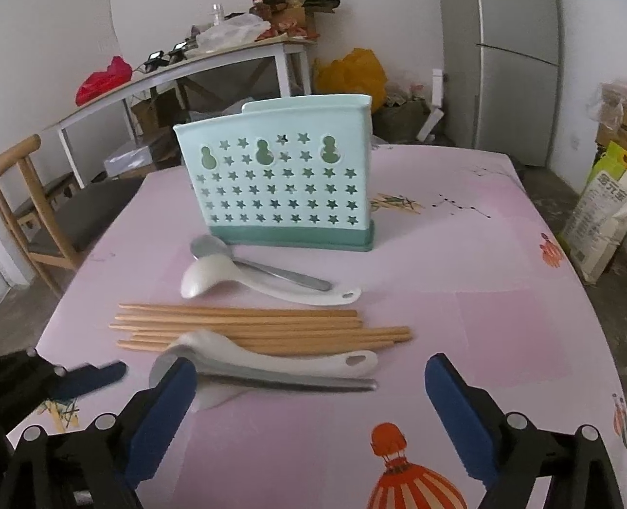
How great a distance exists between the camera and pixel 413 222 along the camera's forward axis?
1.089 feet

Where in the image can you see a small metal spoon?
(209,248)

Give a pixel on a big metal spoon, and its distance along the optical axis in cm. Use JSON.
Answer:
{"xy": [282, 380], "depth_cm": 19.7}

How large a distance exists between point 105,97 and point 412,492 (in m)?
1.403

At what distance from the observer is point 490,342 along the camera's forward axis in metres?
0.199

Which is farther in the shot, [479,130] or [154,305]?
[479,130]

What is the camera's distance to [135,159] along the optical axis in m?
1.219

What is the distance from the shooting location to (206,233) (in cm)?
35.9

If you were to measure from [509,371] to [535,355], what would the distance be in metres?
0.032

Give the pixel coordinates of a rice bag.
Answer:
[603, 211]

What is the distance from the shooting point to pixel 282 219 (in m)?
0.301

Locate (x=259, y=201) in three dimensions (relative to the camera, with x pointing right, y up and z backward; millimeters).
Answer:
(-54, 53, -294)

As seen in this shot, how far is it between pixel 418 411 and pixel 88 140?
2.278m

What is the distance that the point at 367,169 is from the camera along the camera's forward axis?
25.0cm

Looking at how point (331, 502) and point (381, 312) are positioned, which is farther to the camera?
point (381, 312)

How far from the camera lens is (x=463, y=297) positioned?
0.238m

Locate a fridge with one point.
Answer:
[521, 51]

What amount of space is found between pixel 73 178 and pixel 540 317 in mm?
1880

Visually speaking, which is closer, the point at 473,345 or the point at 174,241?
the point at 473,345

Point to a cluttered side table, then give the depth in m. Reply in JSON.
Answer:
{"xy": [195, 65], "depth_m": 0.811}

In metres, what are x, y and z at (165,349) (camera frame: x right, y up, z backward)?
(-0.127, -0.079, -0.225)

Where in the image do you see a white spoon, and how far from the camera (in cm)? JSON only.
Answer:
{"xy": [224, 274], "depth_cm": 25.7}

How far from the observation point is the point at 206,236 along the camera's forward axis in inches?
12.93
